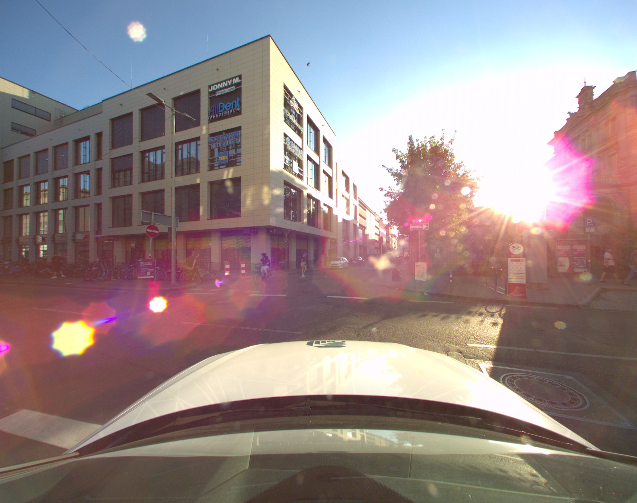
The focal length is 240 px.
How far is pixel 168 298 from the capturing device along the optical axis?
8.79 metres

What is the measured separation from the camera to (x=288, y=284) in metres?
13.1

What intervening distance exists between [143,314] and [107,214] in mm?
28425

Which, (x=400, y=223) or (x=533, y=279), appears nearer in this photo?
(x=533, y=279)

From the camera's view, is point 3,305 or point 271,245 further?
point 271,245

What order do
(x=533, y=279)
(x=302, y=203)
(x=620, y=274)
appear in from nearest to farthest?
(x=533, y=279)
(x=620, y=274)
(x=302, y=203)

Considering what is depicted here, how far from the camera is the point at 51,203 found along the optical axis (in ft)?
109

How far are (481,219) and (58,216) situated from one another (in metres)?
79.1

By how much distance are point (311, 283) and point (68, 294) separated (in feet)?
34.8

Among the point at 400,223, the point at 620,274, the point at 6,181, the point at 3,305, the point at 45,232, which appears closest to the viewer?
the point at 3,305

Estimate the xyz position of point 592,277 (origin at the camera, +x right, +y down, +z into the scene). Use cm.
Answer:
(1511, 154, 1334)

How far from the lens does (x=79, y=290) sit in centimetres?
1120

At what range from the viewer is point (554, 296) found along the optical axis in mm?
9004

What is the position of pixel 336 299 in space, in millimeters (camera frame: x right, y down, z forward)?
(475, 1696, 8306)

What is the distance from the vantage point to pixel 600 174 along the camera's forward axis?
87.0 feet

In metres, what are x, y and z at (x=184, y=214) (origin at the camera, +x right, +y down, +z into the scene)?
(-31.01, -7.89, 53.58)

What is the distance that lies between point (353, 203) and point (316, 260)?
22.0m

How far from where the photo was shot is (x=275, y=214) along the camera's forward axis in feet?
64.4

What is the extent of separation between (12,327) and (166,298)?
3.60 m

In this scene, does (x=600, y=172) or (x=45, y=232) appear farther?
(x=45, y=232)

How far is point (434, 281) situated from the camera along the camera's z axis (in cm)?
1378

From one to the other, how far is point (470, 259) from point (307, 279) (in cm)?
1073

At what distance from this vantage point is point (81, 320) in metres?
5.94
